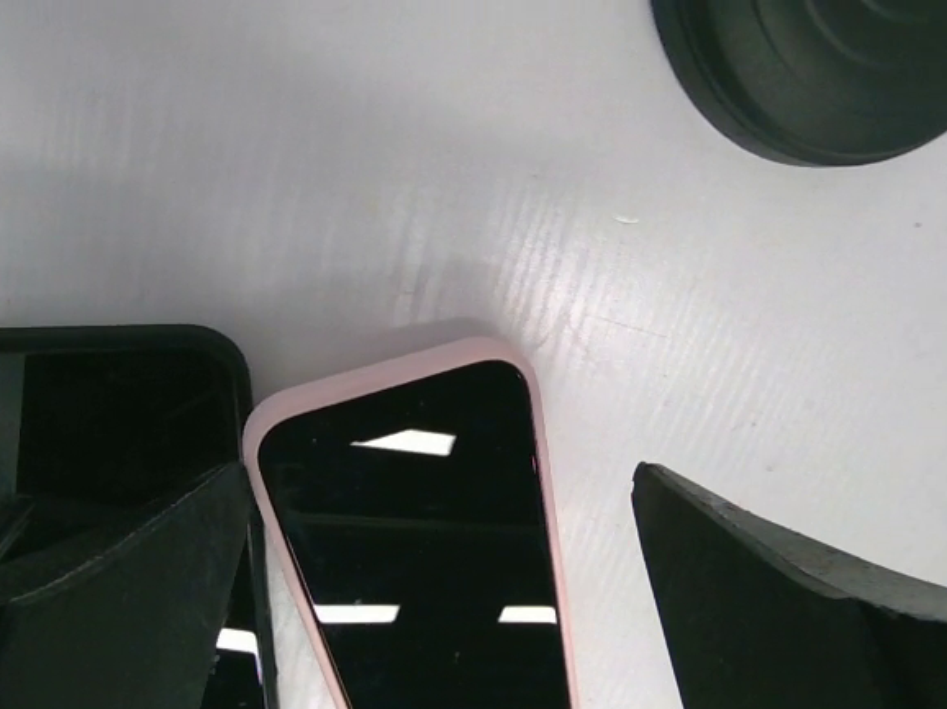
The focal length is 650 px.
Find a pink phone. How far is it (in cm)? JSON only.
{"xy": [398, 470], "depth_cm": 17.2}
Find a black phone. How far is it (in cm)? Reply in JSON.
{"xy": [56, 426], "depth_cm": 15.1}
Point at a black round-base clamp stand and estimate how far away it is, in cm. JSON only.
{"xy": [816, 82], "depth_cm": 15.2}
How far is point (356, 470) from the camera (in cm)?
16.9
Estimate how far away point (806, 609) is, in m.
0.077
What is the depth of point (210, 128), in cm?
14.4
